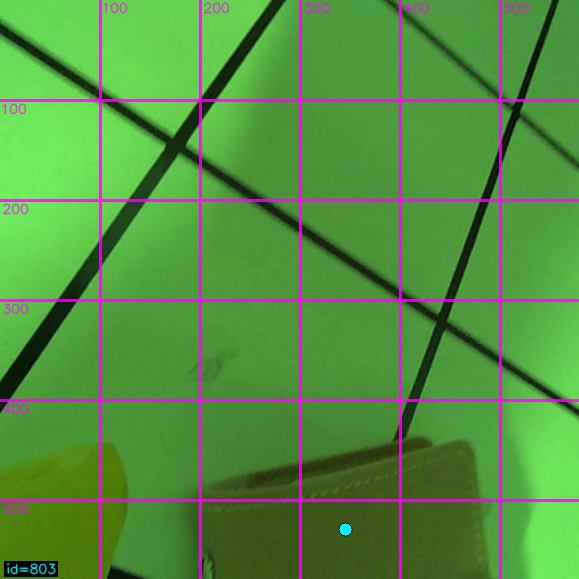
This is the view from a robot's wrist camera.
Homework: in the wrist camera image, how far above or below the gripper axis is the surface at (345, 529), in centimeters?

5.2 cm down

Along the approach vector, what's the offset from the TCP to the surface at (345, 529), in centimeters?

3.0 cm

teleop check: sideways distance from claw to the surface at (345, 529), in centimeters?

0.6 cm to the left

